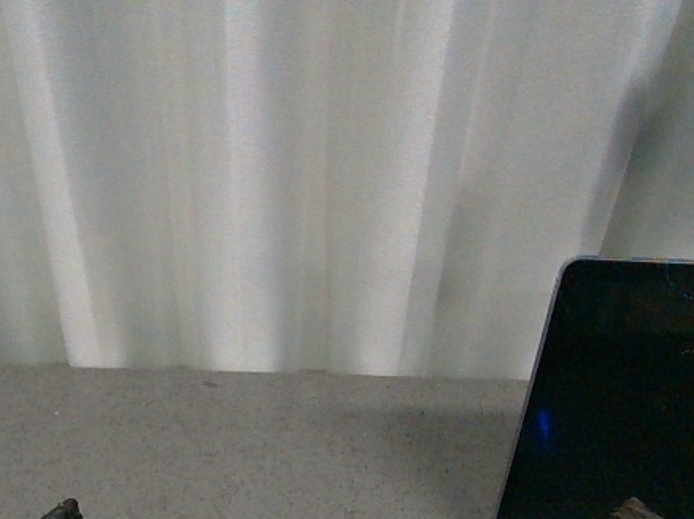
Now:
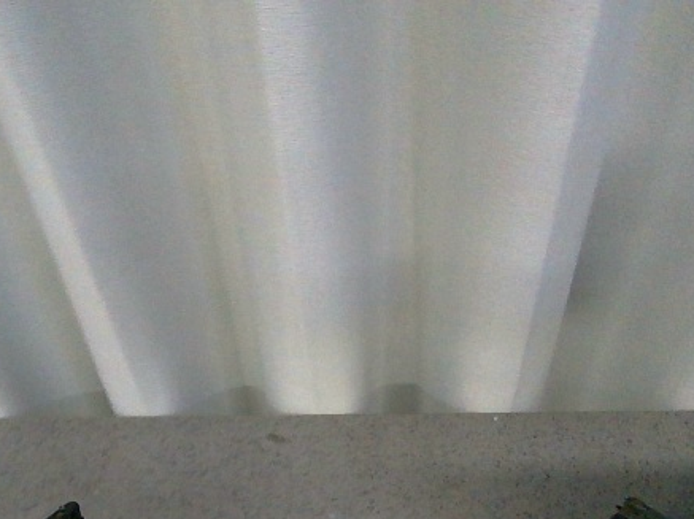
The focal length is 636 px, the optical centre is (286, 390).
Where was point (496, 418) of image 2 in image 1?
[385, 379]
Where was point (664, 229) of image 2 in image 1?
[502, 235]
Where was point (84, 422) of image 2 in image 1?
[44, 372]
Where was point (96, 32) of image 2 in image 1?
[106, 46]
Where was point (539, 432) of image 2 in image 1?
[417, 388]
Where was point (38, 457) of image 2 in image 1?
[4, 392]
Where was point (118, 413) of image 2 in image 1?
[75, 363]
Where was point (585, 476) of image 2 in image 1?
[449, 415]
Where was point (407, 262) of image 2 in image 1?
[320, 245]
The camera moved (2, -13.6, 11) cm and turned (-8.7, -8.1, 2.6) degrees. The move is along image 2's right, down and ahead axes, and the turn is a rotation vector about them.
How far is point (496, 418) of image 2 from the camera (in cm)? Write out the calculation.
In image 1: (385, 379)
Lens distortion: small
With the camera's turn undone = (385, 379) rotated by (8.7, 8.1, -2.6) degrees = (479, 272)
Parallax in y = 272 - 418 = -146 px
Pixels from centre = 272 - 390 = -118 px
Depth = (focal length × move down - pixels from centre × move ahead) / parallax = (636 × (-13.6) - (-118) × 11) / (-146) = (-8649.6 - (-1298)) / (-146) = -7351.6 / (-146) = 50.4 cm
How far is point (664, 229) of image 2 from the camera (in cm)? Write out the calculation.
In image 1: (502, 235)
Lens distortion: small
With the camera's turn undone = (502, 235) rotated by (8.7, 8.1, -2.6) degrees = (613, 101)
Parallax in y = 101 - 229 = -128 px
Pixels from centre = 101 - 390 = -289 px
Depth = (focal length × move down - pixels from centre × move ahead) / parallax = (636 × (-13.6) - (-289) × 11) / (-128) = (-8649.6 - (-3179)) / (-128) = -5470.6 / (-128) = 42.7 cm
